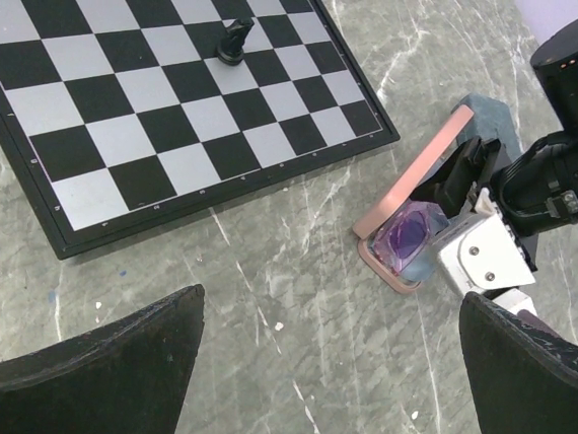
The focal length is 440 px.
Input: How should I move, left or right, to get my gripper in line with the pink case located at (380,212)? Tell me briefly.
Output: Going by the photo, right.
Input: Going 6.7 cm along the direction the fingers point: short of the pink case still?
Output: Yes
